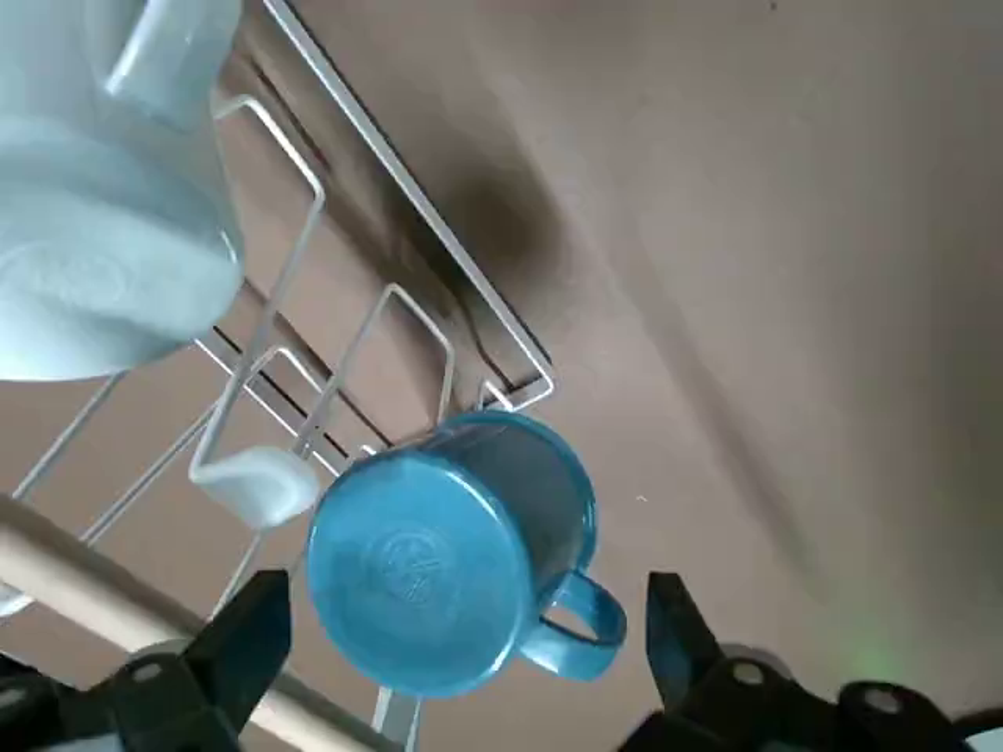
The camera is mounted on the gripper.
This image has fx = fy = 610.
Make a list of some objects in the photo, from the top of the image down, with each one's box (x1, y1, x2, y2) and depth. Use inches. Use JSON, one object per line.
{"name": "white wire dish rack", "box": [0, 0, 556, 750], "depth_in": 4.8}
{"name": "light blue mug", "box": [0, 0, 244, 381], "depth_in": 4.0}
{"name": "blue mug", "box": [307, 410, 625, 697], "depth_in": 5.8}

